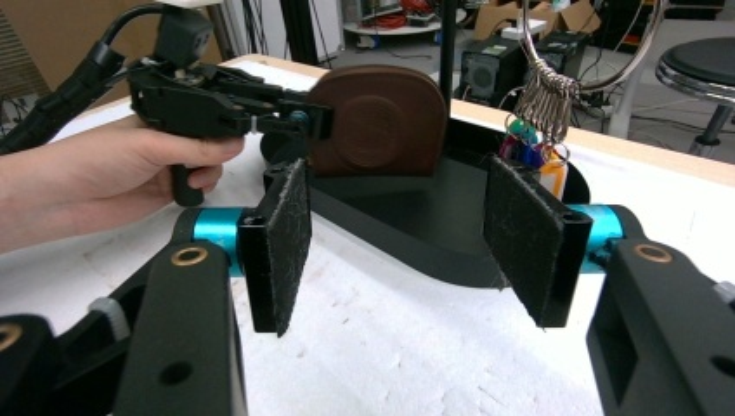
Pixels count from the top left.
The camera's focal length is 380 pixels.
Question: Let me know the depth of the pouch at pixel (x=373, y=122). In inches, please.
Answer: about 10.9 in

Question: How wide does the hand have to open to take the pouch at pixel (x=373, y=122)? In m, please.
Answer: about 0.084 m

